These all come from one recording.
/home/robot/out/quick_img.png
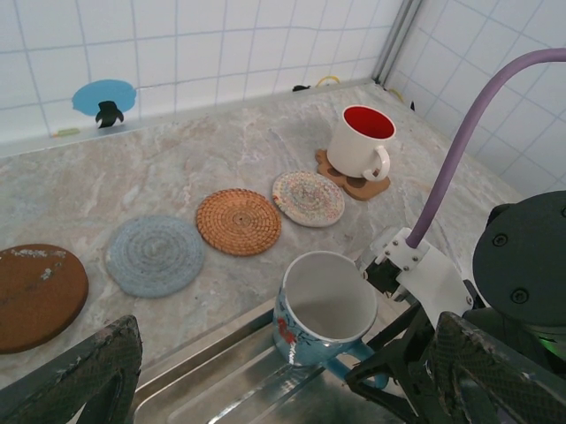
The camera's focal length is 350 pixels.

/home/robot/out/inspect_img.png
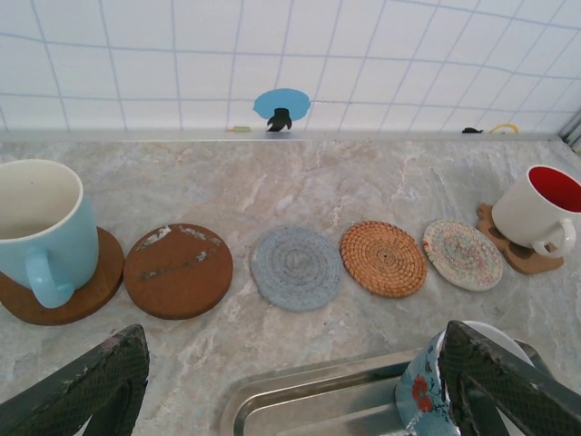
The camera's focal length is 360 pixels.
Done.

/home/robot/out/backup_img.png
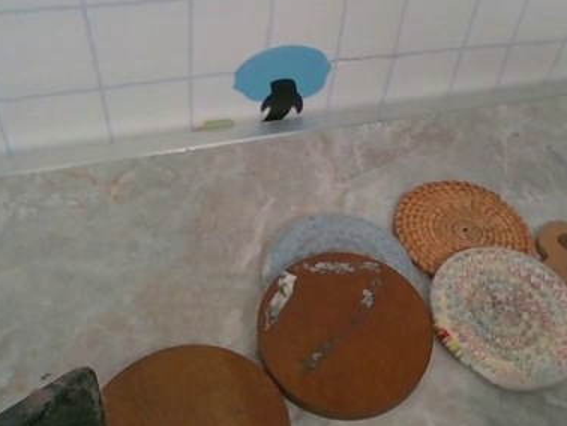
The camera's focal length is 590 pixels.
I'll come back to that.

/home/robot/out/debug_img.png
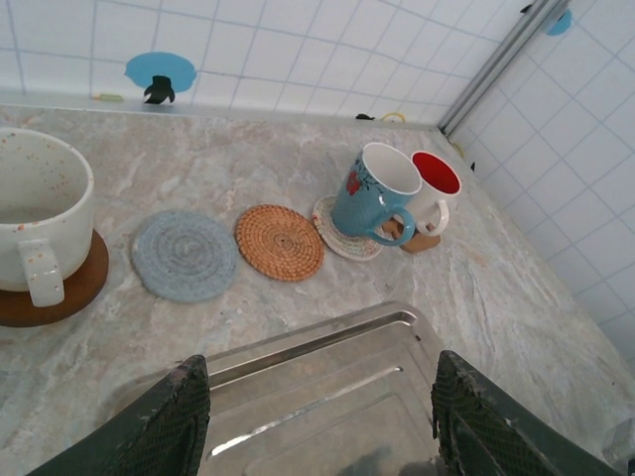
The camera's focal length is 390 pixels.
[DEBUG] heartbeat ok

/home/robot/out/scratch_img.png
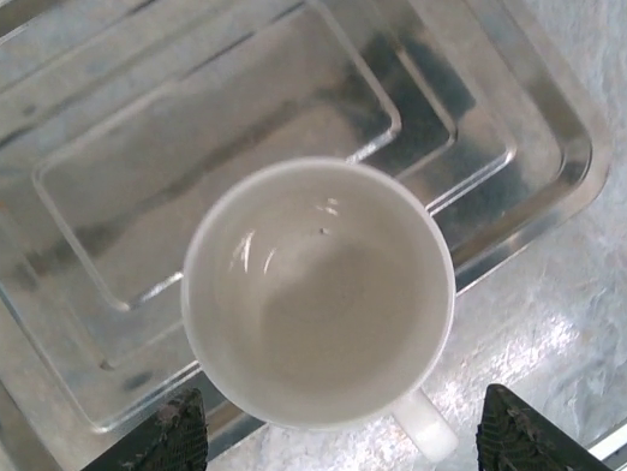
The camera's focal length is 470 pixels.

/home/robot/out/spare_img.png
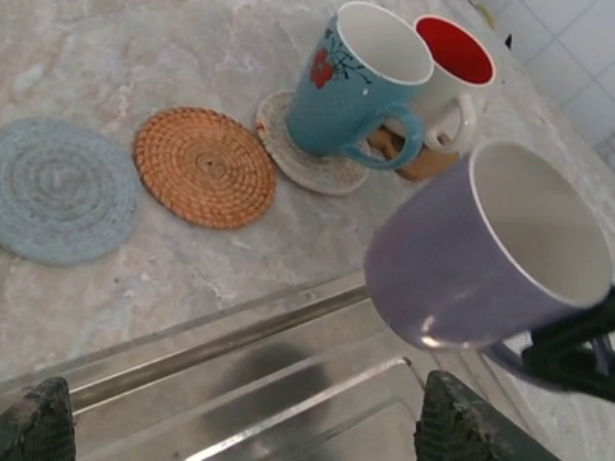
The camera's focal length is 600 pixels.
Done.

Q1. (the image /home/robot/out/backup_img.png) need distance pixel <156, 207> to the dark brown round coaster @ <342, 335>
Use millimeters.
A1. 175 mm

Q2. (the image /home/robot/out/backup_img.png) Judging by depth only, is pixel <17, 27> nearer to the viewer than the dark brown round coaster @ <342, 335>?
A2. no

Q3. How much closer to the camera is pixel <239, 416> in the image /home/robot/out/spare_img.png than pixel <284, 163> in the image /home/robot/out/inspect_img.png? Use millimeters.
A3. 170 mm

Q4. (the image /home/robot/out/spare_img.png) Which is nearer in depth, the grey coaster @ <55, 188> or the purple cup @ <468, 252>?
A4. the purple cup

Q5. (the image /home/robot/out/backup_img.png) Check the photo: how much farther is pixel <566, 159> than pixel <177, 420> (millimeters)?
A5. 194 mm

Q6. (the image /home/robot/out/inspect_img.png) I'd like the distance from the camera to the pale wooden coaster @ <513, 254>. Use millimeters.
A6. 468 mm

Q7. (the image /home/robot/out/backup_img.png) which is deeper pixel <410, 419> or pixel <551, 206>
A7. pixel <551, 206>

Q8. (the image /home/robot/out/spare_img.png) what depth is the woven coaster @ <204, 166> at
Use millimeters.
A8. 425 mm

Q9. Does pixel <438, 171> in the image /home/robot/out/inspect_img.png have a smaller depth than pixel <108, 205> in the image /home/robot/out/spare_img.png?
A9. no

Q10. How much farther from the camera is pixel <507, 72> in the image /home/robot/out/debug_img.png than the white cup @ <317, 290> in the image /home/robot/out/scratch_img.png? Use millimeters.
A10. 547 mm

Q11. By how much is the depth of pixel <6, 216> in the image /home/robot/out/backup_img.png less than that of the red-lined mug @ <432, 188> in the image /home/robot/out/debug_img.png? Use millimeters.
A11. 72 mm

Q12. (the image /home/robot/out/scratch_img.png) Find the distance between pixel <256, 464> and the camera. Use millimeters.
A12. 235 mm

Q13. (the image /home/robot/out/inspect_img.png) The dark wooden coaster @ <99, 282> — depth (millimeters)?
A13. 341 mm

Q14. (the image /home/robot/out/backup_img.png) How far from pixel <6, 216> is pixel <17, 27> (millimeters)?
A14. 135 mm

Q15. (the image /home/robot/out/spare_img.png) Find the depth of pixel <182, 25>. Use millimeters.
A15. 506 mm

